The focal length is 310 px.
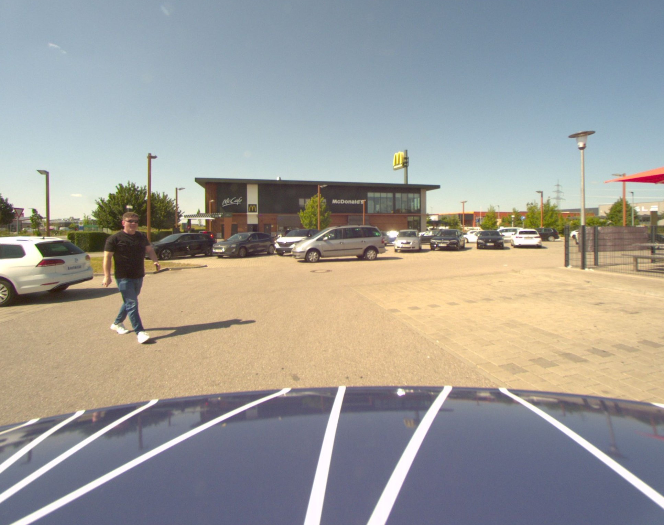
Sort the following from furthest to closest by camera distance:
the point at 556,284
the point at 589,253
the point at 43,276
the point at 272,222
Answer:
the point at 272,222 > the point at 589,253 > the point at 556,284 > the point at 43,276

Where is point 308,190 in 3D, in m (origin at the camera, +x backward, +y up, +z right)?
(-51.42, 12.13, -3.88)

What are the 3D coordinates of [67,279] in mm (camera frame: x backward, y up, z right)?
(-7703, -381, -6231)

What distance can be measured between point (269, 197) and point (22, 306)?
145ft

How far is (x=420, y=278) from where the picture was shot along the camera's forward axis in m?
9.68

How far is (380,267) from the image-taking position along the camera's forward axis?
1302cm

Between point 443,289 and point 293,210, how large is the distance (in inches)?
1785

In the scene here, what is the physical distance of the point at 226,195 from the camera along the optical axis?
160ft

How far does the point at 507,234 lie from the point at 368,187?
26005mm

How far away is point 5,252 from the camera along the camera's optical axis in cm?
711

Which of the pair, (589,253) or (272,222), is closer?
(589,253)

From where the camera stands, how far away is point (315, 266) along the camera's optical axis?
14260 millimetres

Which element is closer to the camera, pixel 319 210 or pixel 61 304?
pixel 61 304

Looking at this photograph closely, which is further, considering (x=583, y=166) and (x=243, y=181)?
(x=243, y=181)

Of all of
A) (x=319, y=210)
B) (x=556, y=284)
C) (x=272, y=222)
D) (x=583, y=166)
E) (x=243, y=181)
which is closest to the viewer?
(x=556, y=284)

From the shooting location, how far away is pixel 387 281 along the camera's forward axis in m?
9.26

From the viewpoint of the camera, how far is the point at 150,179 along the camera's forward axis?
18248 millimetres

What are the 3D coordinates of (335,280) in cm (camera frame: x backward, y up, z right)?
(-982, -53, 13)

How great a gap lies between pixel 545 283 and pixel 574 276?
4.49 ft

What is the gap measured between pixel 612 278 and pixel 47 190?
31.7 m

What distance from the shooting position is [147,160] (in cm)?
1792

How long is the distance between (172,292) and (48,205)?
857 inches

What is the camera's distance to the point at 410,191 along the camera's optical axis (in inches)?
2185
